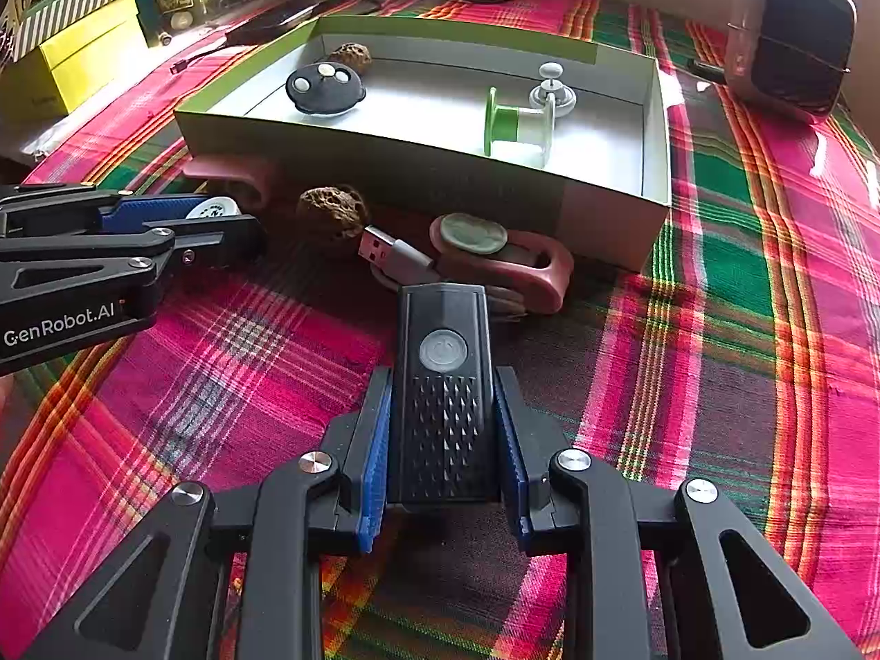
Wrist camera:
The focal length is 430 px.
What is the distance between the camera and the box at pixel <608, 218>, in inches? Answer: ~5.5 in
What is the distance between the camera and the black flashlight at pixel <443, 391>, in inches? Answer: ~4.2 in
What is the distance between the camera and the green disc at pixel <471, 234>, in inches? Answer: ~5.5 in
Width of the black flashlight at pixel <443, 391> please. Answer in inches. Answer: ~1.0 in
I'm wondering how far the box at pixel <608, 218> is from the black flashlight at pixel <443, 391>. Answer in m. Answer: ~0.084 m
